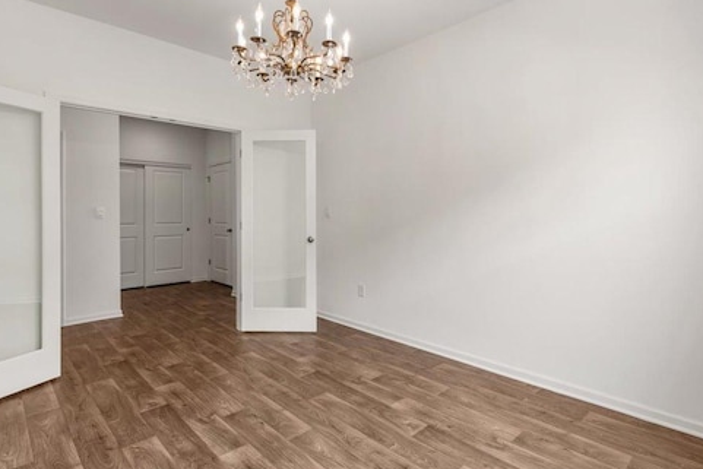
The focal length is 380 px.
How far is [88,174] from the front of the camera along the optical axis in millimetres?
4291

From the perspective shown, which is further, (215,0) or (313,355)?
(313,355)

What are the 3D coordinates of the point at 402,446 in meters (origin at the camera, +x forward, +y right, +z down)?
(2.12, 0.27, 1.13)

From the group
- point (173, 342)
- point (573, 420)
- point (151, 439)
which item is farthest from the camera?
point (173, 342)

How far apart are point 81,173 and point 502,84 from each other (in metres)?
4.53

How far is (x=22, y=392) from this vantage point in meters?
2.59

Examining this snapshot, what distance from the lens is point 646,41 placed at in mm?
2372

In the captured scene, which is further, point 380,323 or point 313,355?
point 380,323

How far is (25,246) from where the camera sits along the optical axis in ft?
8.85

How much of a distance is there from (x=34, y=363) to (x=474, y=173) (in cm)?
362

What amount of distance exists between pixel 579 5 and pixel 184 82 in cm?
333

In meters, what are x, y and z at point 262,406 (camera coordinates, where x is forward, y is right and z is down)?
(2.47, -0.58, 1.10)

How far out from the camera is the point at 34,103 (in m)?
2.61

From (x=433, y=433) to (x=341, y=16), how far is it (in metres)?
3.12

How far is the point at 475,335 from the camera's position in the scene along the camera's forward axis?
10.8 feet

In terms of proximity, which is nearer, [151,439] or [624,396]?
[151,439]

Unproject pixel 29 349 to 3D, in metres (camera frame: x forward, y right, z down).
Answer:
(2.72, -2.37, 0.84)

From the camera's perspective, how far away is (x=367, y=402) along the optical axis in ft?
8.47

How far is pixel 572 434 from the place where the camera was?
230 cm

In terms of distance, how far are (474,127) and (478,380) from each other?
6.57 ft

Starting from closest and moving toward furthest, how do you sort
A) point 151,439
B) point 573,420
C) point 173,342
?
point 151,439, point 573,420, point 173,342

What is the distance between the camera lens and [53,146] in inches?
107

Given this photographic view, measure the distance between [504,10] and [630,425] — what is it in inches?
117
